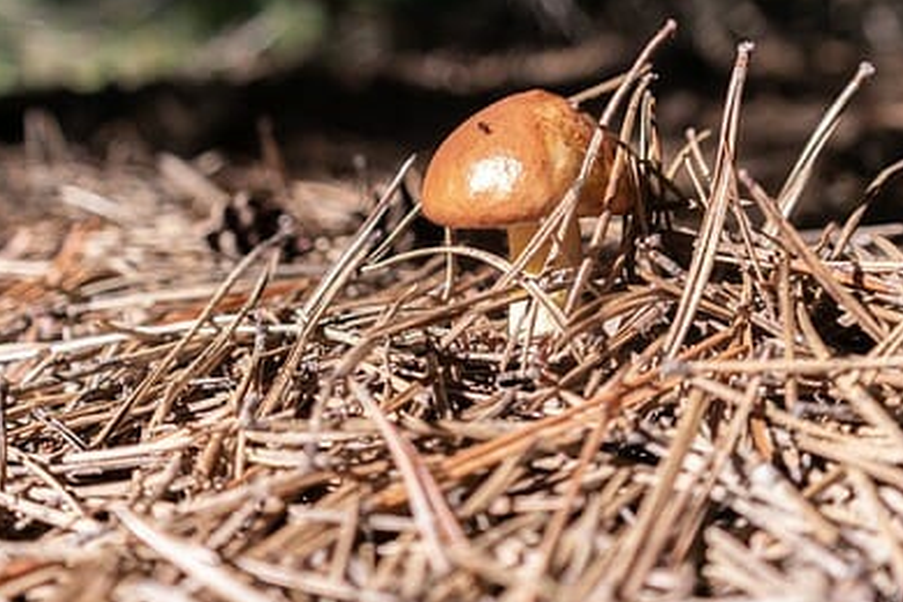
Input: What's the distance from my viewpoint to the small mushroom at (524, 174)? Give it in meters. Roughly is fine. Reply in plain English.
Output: It's 0.25 m away.
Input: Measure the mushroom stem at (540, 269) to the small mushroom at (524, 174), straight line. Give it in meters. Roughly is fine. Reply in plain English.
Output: That's roughly 0.04 m.
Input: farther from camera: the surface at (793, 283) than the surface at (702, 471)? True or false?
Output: True
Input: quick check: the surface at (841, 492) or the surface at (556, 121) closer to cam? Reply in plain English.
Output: The surface at (841, 492) is closest.
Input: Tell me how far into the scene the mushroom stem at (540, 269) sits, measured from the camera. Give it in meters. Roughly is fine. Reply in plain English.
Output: Looks like 0.28 m.
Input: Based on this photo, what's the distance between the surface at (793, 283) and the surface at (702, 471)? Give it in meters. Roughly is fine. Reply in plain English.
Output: It's about 0.06 m.
